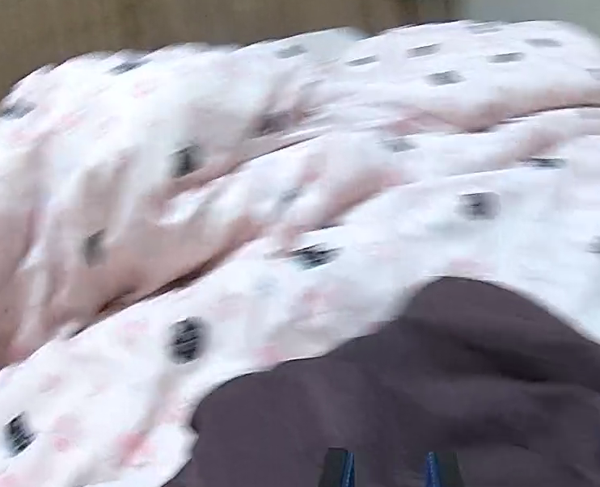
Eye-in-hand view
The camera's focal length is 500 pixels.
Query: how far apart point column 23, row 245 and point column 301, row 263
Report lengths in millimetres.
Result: 256 millimetres.
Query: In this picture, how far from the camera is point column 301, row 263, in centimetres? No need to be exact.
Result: 36 centimetres.
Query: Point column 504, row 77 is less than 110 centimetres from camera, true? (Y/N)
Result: Y.
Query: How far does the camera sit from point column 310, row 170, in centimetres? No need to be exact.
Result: 46 centimetres.
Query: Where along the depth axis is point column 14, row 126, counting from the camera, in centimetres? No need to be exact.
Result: 42 centimetres.
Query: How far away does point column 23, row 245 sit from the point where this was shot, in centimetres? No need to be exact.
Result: 40 centimetres.
